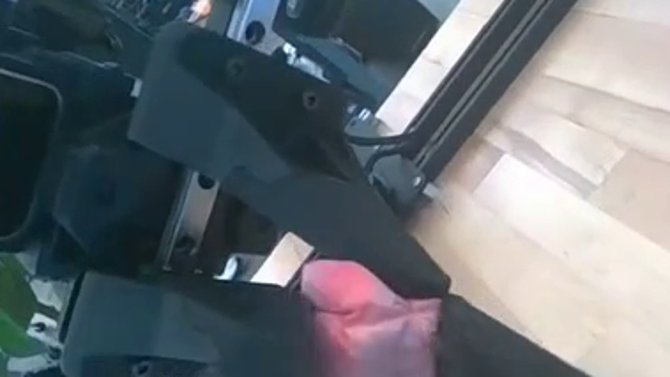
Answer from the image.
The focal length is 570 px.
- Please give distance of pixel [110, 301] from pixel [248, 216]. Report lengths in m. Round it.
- ~0.05 m
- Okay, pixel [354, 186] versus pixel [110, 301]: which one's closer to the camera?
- pixel [354, 186]
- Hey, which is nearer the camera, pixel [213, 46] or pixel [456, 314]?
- pixel [456, 314]
